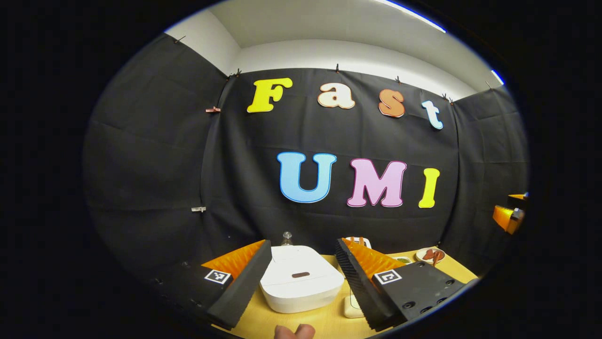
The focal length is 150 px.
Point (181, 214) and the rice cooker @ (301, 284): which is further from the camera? Point (181, 214)
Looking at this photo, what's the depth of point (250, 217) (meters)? 0.859 m
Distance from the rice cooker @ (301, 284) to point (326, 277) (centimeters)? 8.8 cm
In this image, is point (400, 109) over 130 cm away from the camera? No
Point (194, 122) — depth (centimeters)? 72.6 cm
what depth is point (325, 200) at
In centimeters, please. 82.0 cm
